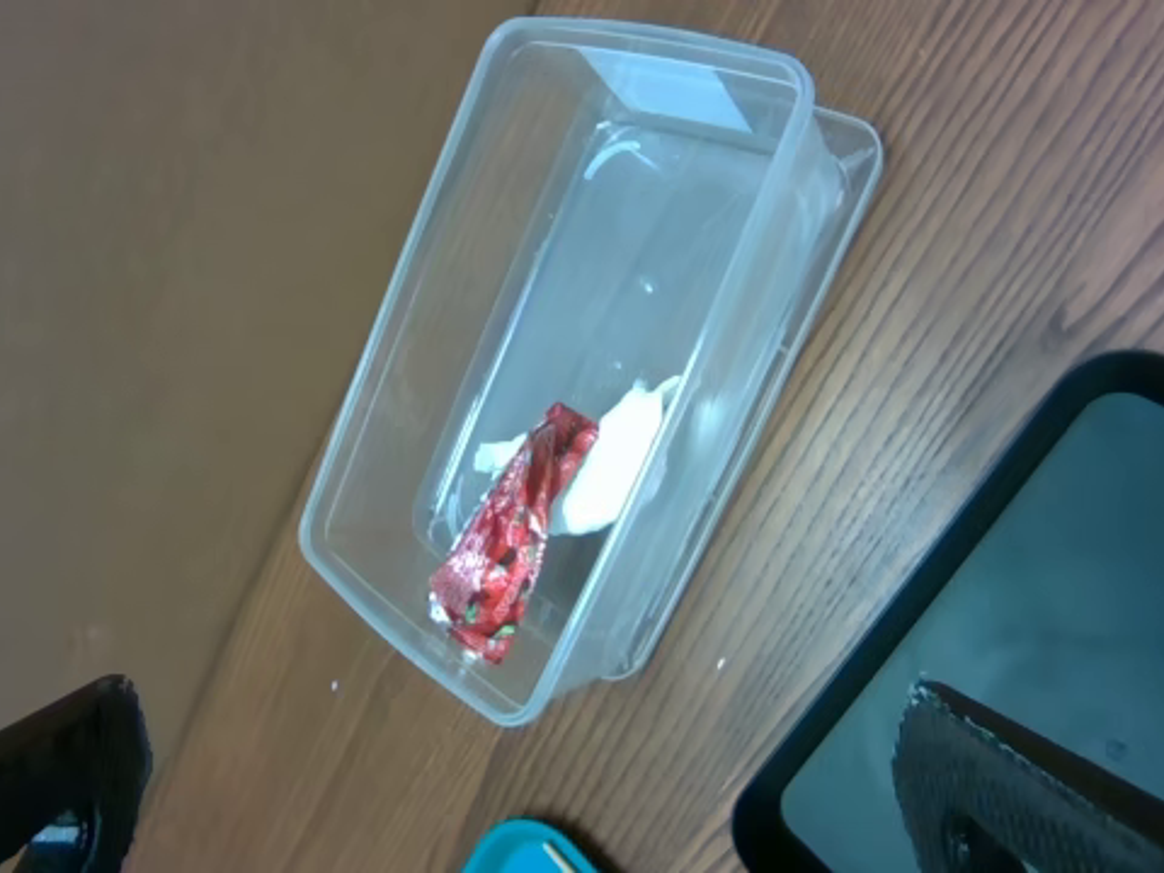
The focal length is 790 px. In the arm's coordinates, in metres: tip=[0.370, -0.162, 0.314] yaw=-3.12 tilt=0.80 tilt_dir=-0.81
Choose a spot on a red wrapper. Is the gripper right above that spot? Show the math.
Red wrapper: pixel (483, 580)
Where the gripper would land: (920, 587)
Gap right in the picture: about -0.196 m
Gap up in the picture: about 0.000 m
Picture right, in the arm's axes = (cos(yaw), sin(yaw)) = (cos(-3.12), sin(-3.12)) = (-1.000, -0.022)
Picture up, in the arm's axes = (-sin(yaw), cos(yaw)) = (0.022, -1.000)
Move = gap right * picture right + gap up * picture up = -0.196 * (-1.000, -0.022) + 0.000 * (0.022, -1.000) = (0.196, 0.004) m
Target = tip + move = (0.370, -0.162) + (0.196, 0.004) = (0.566, -0.158) m
Length of the move = sqrt(0.196^2 + 0.004^2) = 0.196 m
Lined up (within 0.02 m)? 0.196 >= 0.02, so no
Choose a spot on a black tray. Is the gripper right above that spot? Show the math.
Black tray: pixel (1140, 374)
Where the gripper would land: (920, 587)
Gap right in the picture: about 0.086 m
Gap up in the picture: about 0.087 m
Picture right, in the arm's axes = (cos(yaw), sin(yaw)) = (cos(-3.12), sin(-3.12)) = (-1.000, -0.022)
Picture up, in the arm's axes = (-sin(yaw), cos(yaw)) = (0.022, -1.000)
Move = gap right * picture right + gap up * picture up = 0.086 * (-1.000, -0.022) + 0.087 * (0.022, -1.000) = (-0.084, -0.089) m
Target = tip + move = (0.370, -0.162) + (-0.084, -0.089) = (0.286, -0.251) m
Length of the move = sqrt((-0.084)^2 + (-0.089)^2) = 0.122 m
Lined up (within 0.02 m)? 0.122 >= 0.02, so no
